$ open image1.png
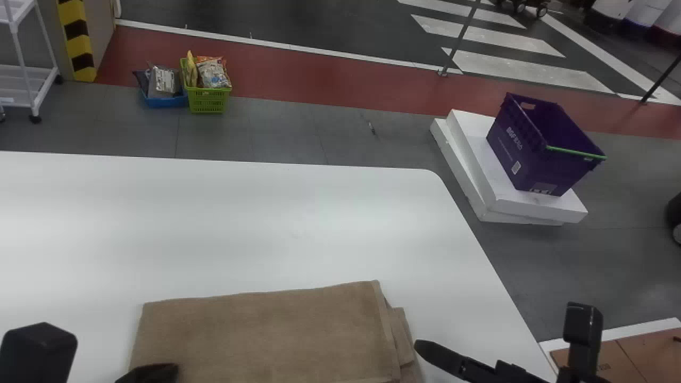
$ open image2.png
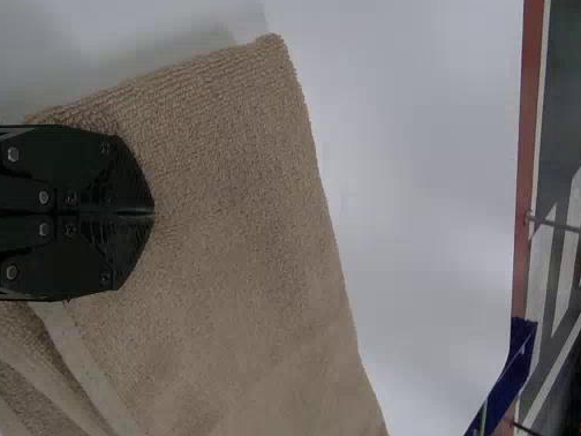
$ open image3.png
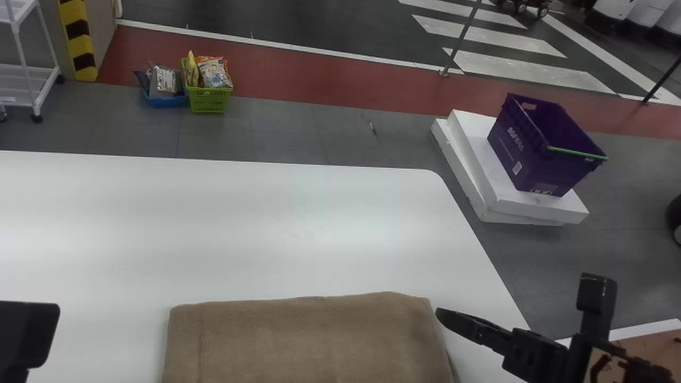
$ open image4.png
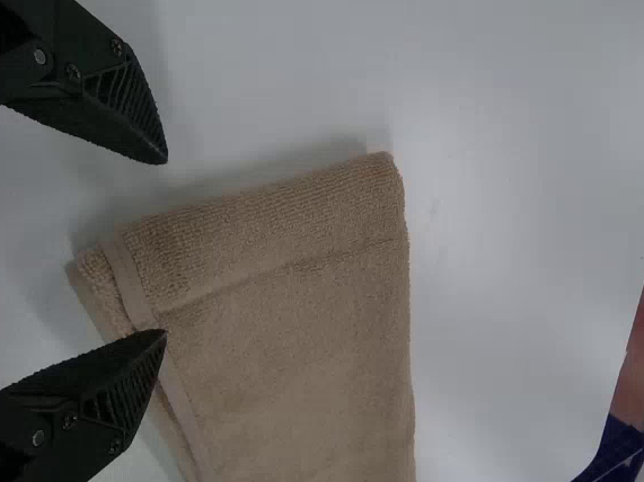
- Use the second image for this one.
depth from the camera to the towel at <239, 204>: 22.5 centimeters
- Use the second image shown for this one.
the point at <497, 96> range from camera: 45.2 centimeters
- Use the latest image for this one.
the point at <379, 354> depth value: 30.4 centimeters
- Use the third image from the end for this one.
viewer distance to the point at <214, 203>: 21.5 centimeters
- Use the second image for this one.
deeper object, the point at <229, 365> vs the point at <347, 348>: the point at <347, 348>
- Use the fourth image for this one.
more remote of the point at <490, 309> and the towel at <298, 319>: the point at <490, 309>
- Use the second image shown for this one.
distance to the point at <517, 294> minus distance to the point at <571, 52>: 57.2 centimeters
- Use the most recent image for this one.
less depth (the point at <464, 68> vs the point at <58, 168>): the point at <58, 168>
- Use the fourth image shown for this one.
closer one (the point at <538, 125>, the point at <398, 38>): the point at <398, 38>
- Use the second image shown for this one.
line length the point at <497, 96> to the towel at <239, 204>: 34.8 centimeters
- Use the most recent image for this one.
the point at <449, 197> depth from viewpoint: 31.4 centimeters
